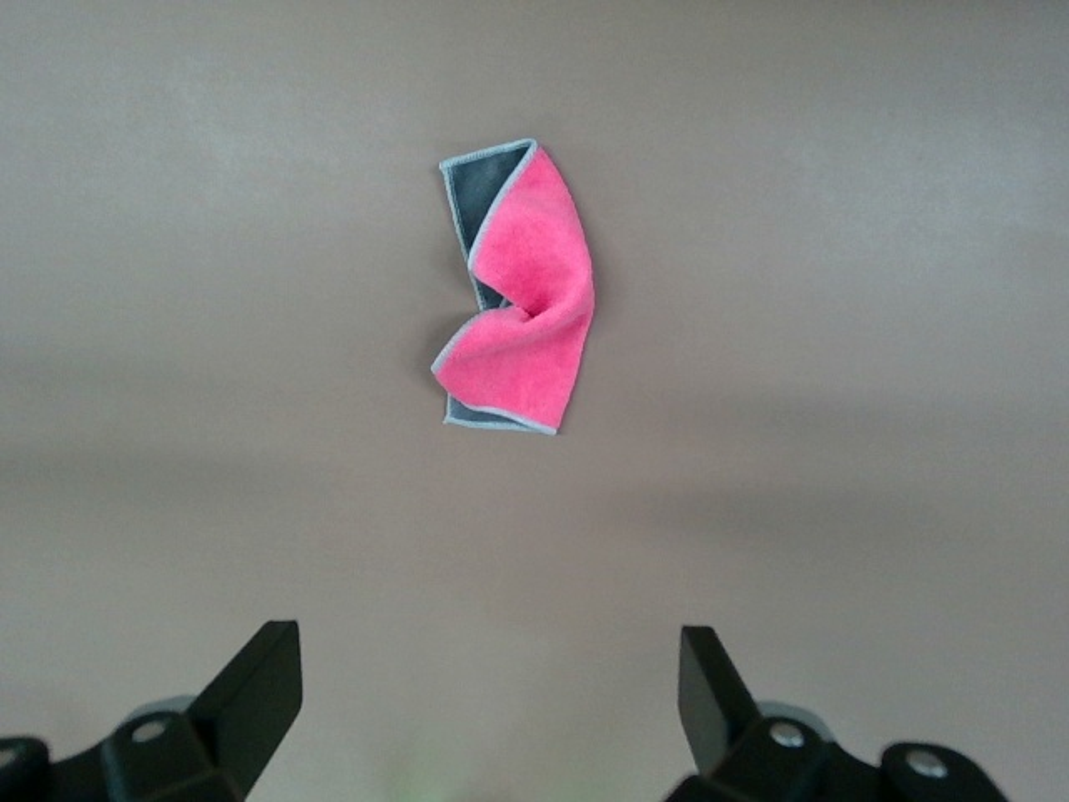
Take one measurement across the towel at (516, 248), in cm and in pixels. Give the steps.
Real span ≈ 23.5 cm
Edge pixels: (510, 429), (520, 141)
Span in the image = √((520 - 510)² + (429 - 141)²) = 288 px
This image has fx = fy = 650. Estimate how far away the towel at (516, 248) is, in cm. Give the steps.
Depth = focal length × real span / span in the image = 650 × 23.5 / 288 = 53.0 cm
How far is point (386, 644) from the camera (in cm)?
61.0
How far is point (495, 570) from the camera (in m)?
0.593
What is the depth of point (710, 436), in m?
0.566
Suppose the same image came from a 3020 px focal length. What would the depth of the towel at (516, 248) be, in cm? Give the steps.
Depth = focal length × real span / span in the image = 3020 × 23.5 / 288 = 246.4 cm
